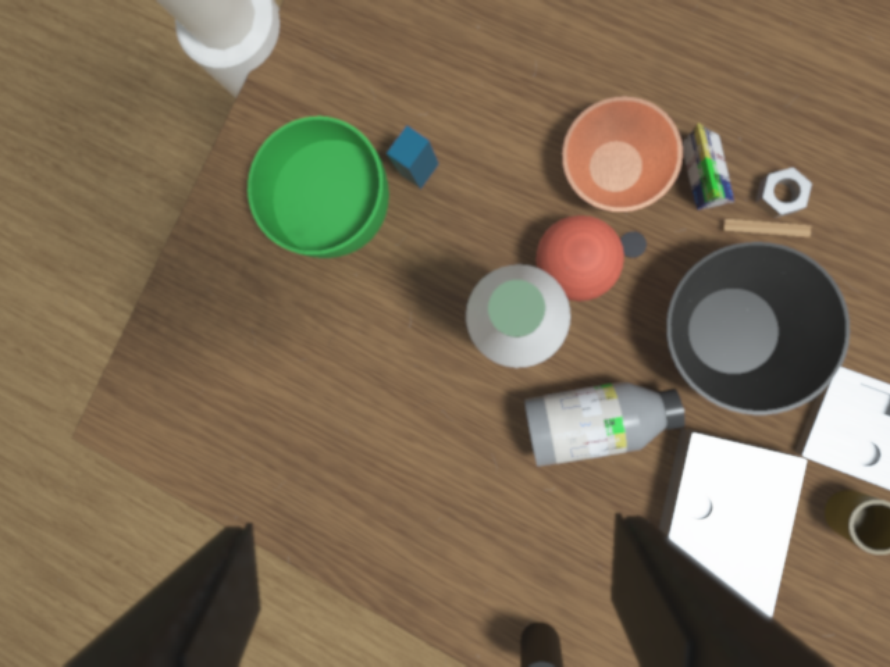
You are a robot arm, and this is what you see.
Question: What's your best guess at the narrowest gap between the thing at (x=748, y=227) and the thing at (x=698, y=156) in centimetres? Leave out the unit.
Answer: 1.3

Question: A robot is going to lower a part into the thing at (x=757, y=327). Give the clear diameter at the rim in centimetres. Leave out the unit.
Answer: 11.9

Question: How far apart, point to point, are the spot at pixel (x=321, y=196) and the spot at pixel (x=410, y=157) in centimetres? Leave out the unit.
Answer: 10.5

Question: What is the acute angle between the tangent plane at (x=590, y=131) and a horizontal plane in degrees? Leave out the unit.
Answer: 56

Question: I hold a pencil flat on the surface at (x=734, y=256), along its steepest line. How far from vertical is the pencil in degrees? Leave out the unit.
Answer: 24

